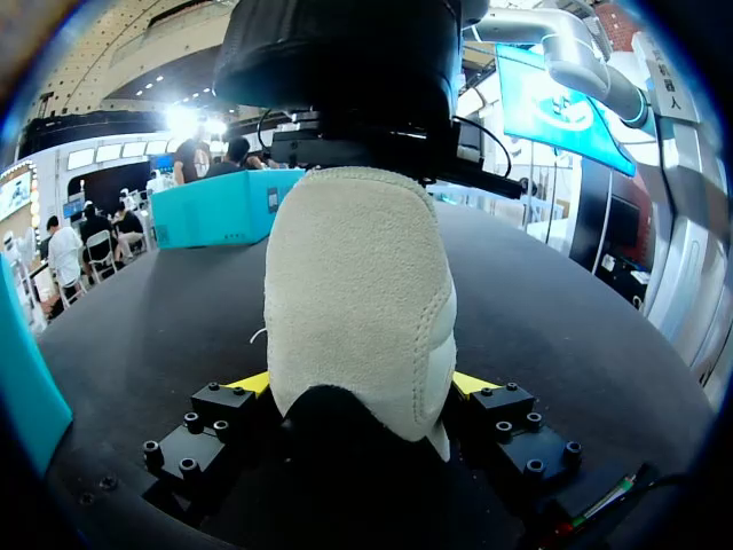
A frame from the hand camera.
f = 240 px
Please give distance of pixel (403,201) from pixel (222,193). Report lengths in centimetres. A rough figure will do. About 44cm apart.
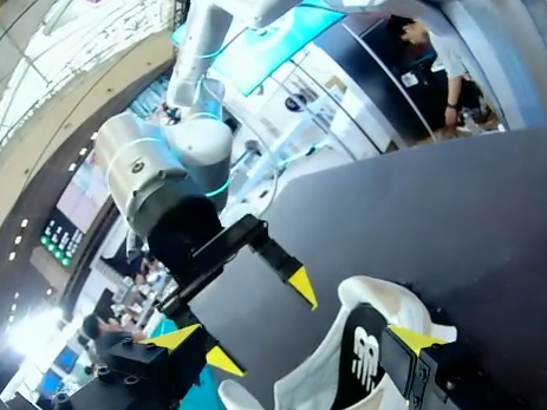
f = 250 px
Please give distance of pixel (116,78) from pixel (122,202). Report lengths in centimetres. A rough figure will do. About 646cm apart.
